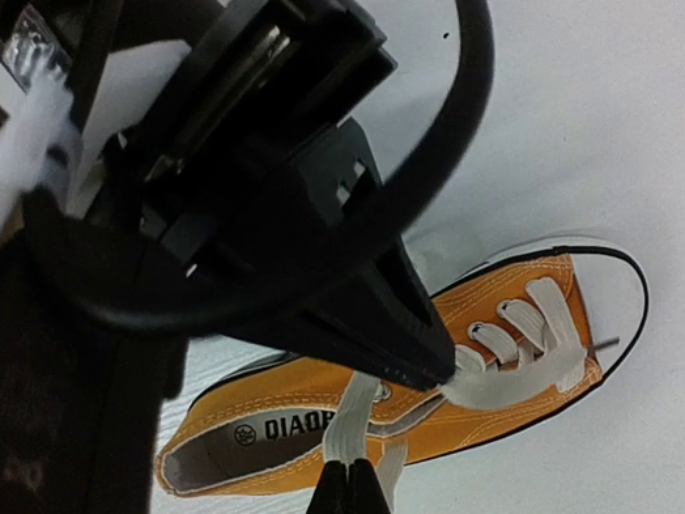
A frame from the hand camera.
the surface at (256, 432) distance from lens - 0.212 m
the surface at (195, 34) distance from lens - 0.088 m
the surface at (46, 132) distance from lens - 0.042 m
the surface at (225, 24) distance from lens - 0.069 m
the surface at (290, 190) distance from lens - 0.081 m
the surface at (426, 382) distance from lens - 0.123 m
